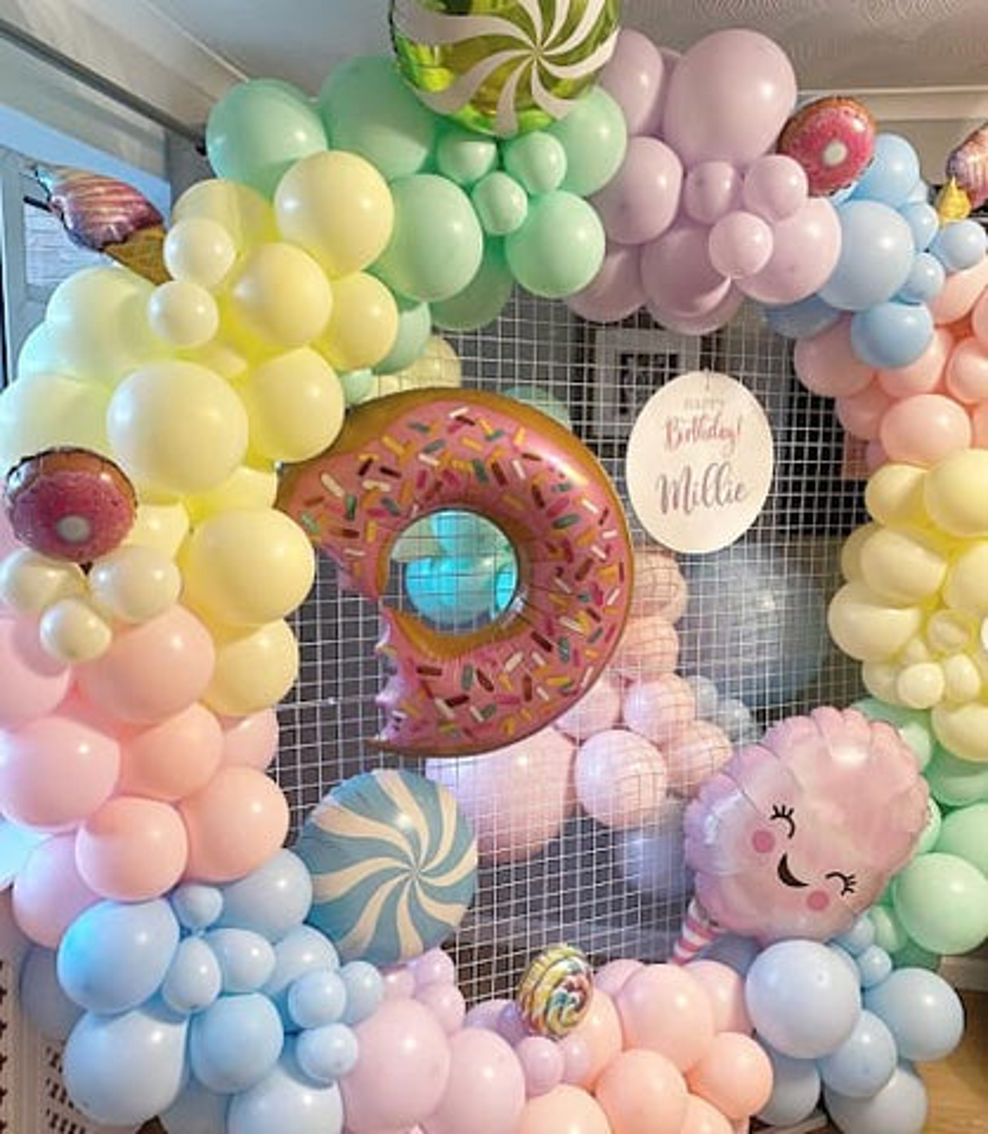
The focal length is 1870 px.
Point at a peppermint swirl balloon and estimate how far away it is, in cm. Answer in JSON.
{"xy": [388, 865], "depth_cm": 401.0}
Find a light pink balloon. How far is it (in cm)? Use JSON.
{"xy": [514, 794], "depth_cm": 442.6}
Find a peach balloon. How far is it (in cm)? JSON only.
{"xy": [152, 669], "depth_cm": 349.9}
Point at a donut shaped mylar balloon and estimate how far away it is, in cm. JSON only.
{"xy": [540, 532], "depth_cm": 407.5}
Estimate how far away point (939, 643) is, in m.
4.55
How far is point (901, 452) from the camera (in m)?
4.54
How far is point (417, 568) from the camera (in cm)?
442.3
